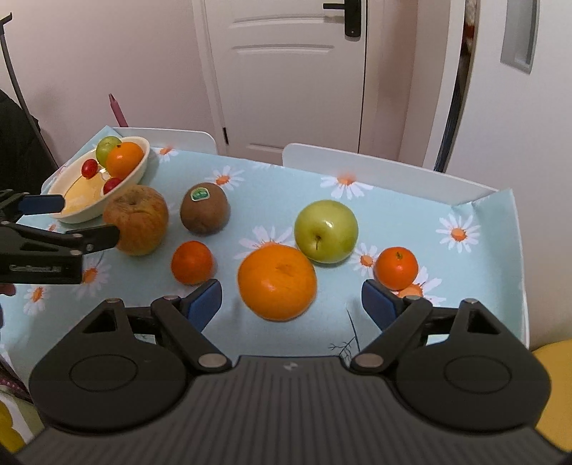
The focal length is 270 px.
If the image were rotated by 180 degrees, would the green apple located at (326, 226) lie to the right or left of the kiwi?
Left.

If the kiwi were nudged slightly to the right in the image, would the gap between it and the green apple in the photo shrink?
Yes.

